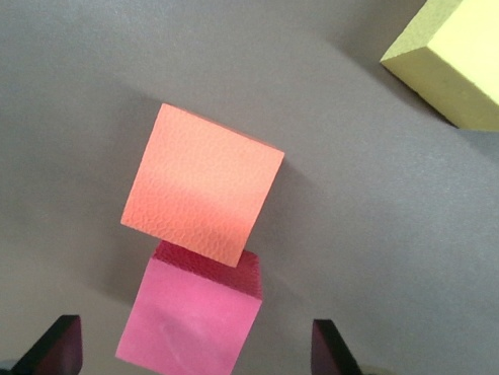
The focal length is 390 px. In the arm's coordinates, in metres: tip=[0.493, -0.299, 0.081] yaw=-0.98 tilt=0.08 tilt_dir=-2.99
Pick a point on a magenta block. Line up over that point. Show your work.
Magenta block: pixel (196, 303)
Where the gripper would land: (203, 305)
Error right in the image ≈ -0.003 m
Error up in the image ≈ 0.001 m
Image right, in the arm's axes = (cos(yaw), sin(yaw)) = (cos(-0.98), sin(-0.98)) = (0.557, -0.830)
Image up, in the arm's axes = (-sin(yaw), cos(yaw)) = (0.830, 0.557)
Move = error right * image right + error up * image up = -0.003 * (0.557, -0.830) + 0.001 * (0.830, 0.557) = (-0.001, 0.003) m
New position = tip + move = (0.493, -0.299) + (-0.001, 0.003) = (0.492, -0.296) m
Distance to move = sqrt((-0.001)^2 + 0.003^2) = 0.003 m
Lined up before the move (within 0.02 m)? 0.003 < 0.02, so yes
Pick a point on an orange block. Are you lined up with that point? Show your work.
Orange block: pixel (203, 178)
Where the gripper would land: (203, 305)
Error right in the image ≈ 0.002 m
Error up in the image ≈ 0.064 m
Image right, in the arm's axes = (cos(yaw), sin(yaw)) = (cos(-0.98), sin(-0.98)) = (0.557, -0.830)
Image up, in the arm's axes = (-sin(yaw), cos(yaw)) = (0.830, 0.557)
Move = error right * image right + error up * image up = 0.002 * (0.557, -0.830) + 0.064 * (0.830, 0.557) = (0.054, 0.034) m
New position = tip + move = (0.493, -0.299) + (0.054, 0.034) = (0.547, -0.265) m
Distance to move = sqrt(0.054^2 + 0.034^2) = 0.064 m
Lined up (within 0.02 m)? 0.064 >= 0.02, so no
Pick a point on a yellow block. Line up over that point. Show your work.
Yellow block: pixel (469, 54)
Where the gripper would land: (203, 305)
Error right in the image ≈ 0.118 m
Error up in the image ≈ 0.116 m
Image right, in the arm's axes = (cos(yaw), sin(yaw)) = (cos(-0.98), sin(-0.98)) = (0.557, -0.830)
Image up, in the arm's axes = (-sin(yaw), cos(yaw)) = (0.830, 0.557)
Move = error right * image right + error up * image up = 0.118 * (0.557, -0.830) + 0.116 * (0.830, 0.557) = (0.162, -0.033) m
New position = tip + move = (0.493, -0.299) + (0.162, -0.033) = (0.655, -0.332) m
Distance to move = sqrt(0.162^2 + (-0.033)^2) = 0.165 m
Lined up before the move (within 0.02 m)? 0.165 >= 0.02, so no
